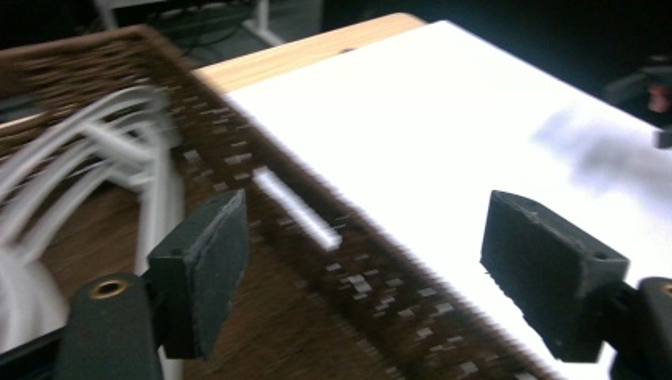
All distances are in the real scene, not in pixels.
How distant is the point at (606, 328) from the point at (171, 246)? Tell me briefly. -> I'd say 8.8 cm.
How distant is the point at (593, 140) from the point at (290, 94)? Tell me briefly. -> I'd say 43.7 cm.
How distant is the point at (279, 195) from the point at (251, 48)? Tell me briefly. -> I'd say 180.3 cm.
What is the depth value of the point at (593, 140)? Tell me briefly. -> About 49.3 cm from the camera.
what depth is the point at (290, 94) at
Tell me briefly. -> It's about 45.6 cm away.
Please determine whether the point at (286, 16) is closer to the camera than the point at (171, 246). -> no
